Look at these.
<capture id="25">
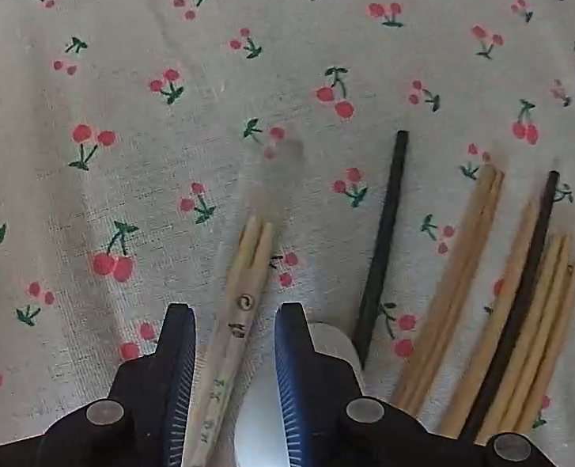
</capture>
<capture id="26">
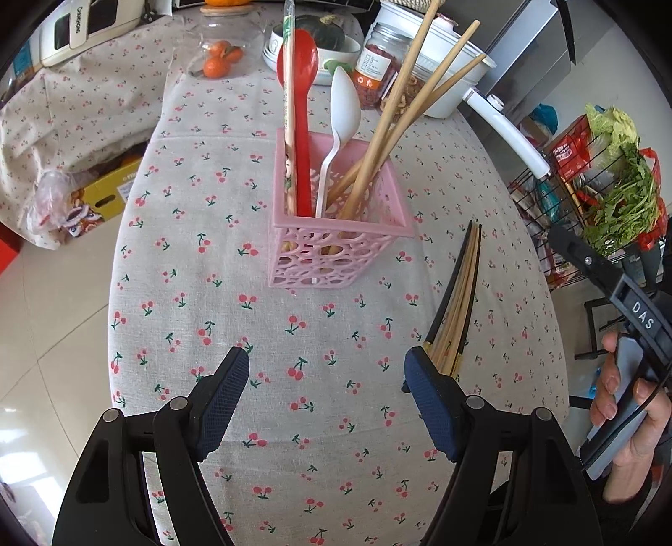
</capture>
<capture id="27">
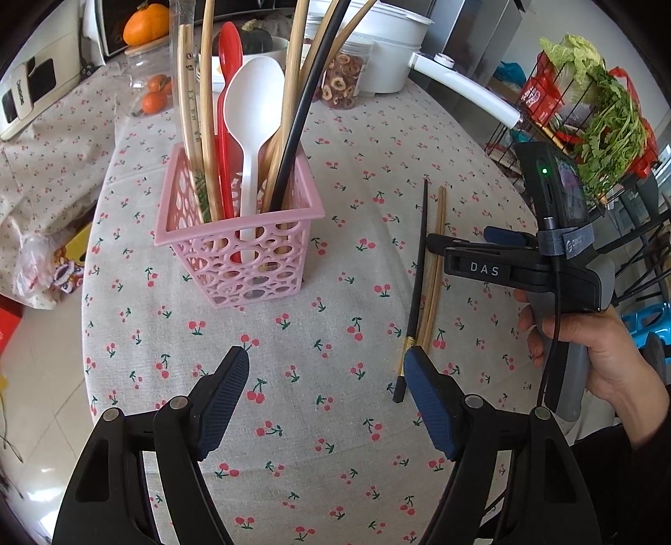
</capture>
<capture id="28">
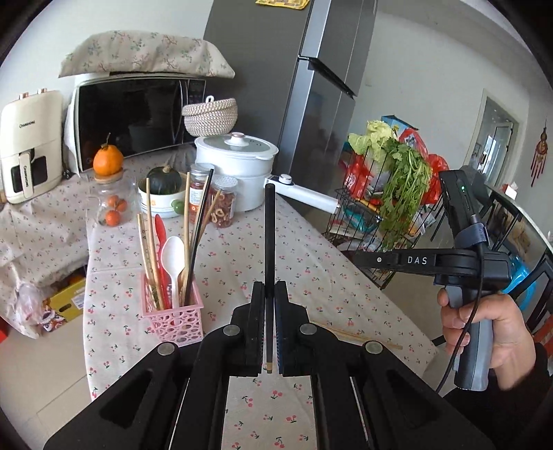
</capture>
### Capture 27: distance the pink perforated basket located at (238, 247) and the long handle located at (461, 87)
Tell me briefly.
~17.3 in

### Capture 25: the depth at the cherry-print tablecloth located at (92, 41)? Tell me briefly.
About 5.7 in from the camera.

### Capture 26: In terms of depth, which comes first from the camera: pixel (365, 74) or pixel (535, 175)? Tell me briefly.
Pixel (365, 74), by the look of it.

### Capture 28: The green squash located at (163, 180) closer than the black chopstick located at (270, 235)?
no

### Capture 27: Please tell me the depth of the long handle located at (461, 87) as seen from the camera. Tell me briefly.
11.4 in, roughly.

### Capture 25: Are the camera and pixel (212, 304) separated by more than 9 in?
no

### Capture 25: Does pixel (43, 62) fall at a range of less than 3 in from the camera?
no

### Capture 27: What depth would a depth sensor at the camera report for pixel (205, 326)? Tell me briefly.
Maybe 7.0 in.

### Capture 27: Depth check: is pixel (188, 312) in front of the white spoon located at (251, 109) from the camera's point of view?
no

